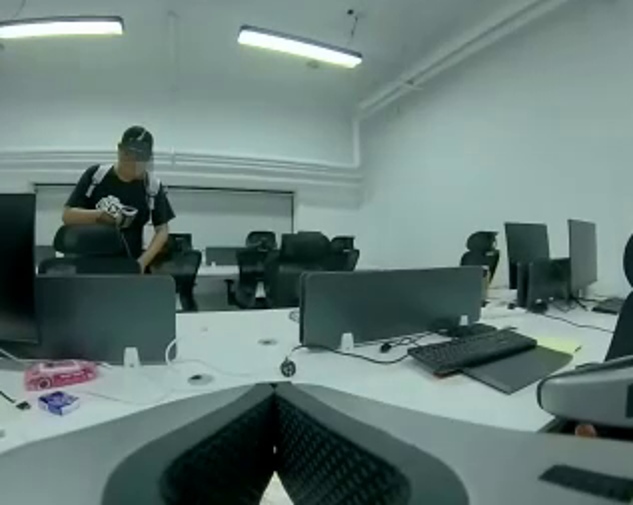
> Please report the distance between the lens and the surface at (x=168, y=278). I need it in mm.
743
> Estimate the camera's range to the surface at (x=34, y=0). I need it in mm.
1563
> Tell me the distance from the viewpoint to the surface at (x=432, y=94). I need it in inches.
120.3
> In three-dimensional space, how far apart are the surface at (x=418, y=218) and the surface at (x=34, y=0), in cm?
460.7
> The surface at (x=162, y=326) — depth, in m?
0.742
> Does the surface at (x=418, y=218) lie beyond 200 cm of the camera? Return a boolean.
True
